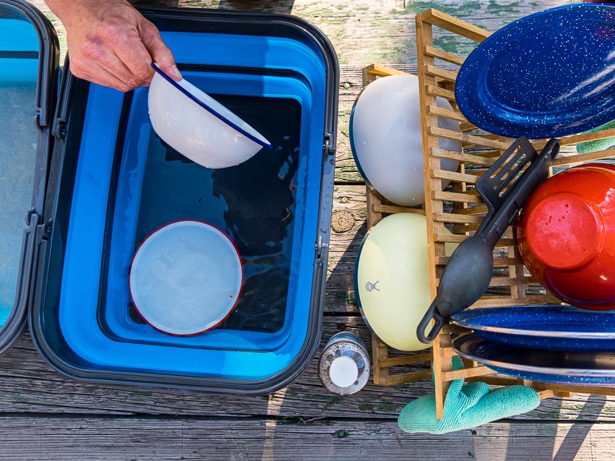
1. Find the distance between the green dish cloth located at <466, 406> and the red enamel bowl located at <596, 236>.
233 mm
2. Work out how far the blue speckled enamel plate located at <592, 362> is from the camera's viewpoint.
516 mm
